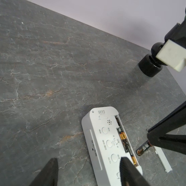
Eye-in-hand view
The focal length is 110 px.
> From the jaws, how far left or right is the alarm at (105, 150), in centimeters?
right by 3.3 cm
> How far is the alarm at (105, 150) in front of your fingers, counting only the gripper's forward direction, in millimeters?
74 mm
